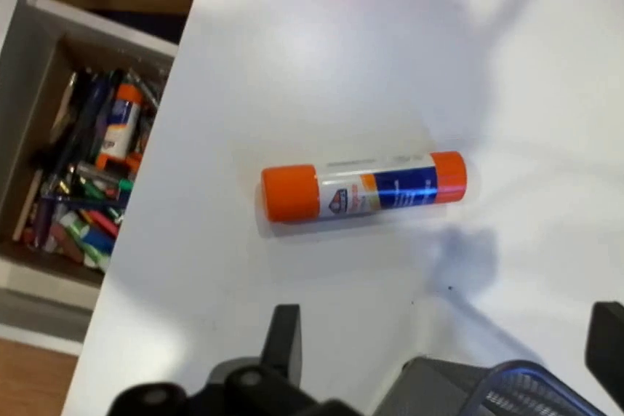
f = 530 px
Length of the glue stick at (332, 190)?
Answer: Best guess, 10.6 cm.
How much distance separates the camera from the glue stick at (332, 190)?
Answer: 26.4 cm, roughly.
What width must the gripper clear to close on the glue stick at (332, 190)?
Answer: Somewhere near 2.6 cm.
